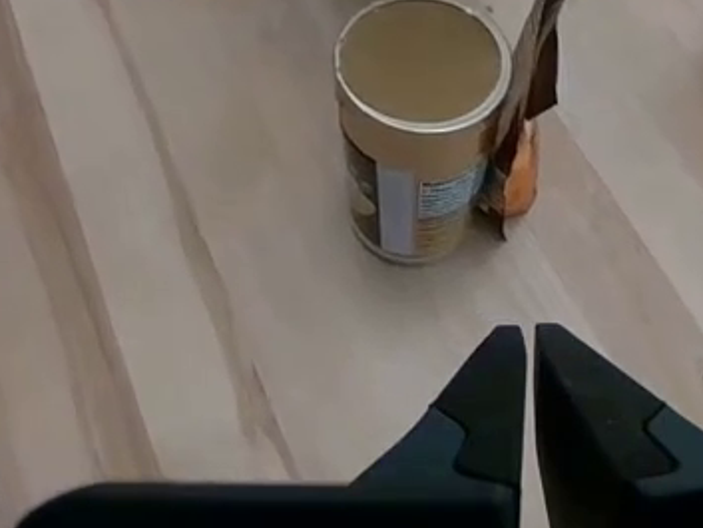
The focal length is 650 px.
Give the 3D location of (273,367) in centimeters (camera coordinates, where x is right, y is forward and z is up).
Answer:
(-3.1, 28.4, -4.3)

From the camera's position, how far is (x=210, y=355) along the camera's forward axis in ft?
0.943

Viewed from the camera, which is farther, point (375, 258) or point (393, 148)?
point (375, 258)

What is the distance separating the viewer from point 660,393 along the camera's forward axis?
0.268 meters

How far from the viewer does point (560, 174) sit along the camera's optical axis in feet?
1.025

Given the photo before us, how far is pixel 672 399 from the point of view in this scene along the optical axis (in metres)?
0.267

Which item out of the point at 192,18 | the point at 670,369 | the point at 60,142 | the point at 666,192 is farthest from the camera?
the point at 192,18

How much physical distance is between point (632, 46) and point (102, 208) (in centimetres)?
28.9

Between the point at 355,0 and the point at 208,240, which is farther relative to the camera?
the point at 355,0

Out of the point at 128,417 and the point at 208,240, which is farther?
the point at 208,240

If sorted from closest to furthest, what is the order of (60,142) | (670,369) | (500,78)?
(500,78), (670,369), (60,142)

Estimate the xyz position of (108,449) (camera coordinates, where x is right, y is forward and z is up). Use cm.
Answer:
(-9.3, 27.6, -7.2)

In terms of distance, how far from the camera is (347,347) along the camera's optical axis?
0.936 feet

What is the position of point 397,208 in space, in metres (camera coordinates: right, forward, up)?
(0.018, 0.244, 0.021)

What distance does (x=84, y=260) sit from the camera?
0.308m

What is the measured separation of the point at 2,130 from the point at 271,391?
18.5 cm

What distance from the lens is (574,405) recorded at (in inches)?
2.79

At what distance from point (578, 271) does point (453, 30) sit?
13.5 centimetres

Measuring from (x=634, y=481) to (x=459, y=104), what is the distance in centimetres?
16.5

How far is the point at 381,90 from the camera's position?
20.6 cm

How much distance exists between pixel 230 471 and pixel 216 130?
161mm

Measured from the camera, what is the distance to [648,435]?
0.206 feet

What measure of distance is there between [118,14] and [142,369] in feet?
0.638
